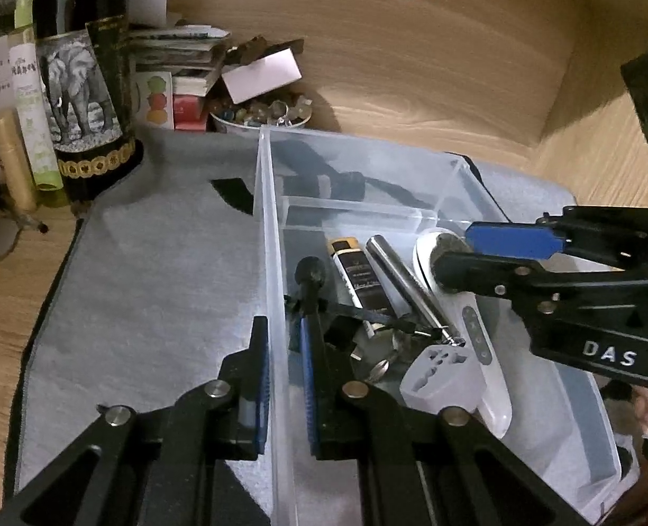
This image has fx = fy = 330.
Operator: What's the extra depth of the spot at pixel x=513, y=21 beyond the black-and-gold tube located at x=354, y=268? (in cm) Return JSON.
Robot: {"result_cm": 8.2}
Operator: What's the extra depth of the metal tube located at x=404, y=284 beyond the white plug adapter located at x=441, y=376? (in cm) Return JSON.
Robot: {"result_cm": 6.1}
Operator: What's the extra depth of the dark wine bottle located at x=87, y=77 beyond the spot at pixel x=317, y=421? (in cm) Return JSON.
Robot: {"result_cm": 6.5}
